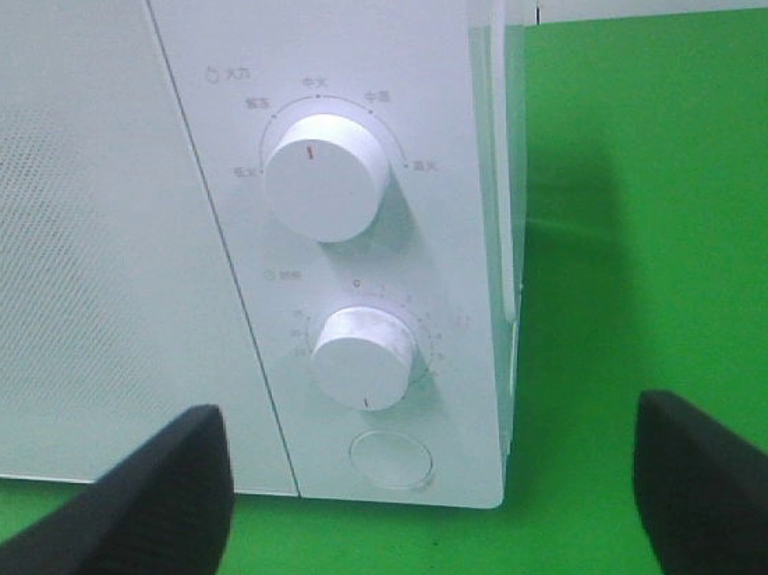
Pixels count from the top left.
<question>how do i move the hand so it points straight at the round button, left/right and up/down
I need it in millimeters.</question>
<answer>Left 10mm / down 107mm</answer>
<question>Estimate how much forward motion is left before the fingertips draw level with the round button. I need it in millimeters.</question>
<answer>139mm</answer>
